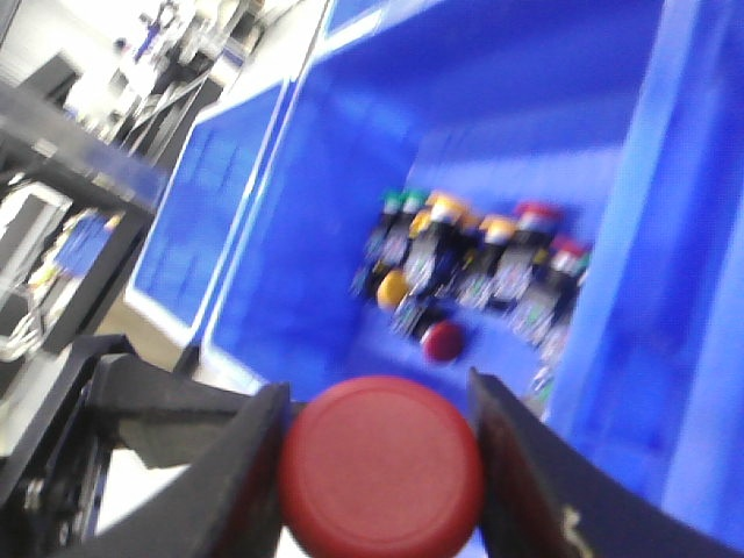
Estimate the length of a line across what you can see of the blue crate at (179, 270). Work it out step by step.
Real size ≈ 32.7 cm
Opposite edges: (158, 327), (244, 100)
Size in pixels = √((244 - 158)² + (327 - 100)²) = 243 px
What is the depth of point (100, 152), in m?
0.950
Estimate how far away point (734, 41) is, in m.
0.248
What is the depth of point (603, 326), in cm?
21.9
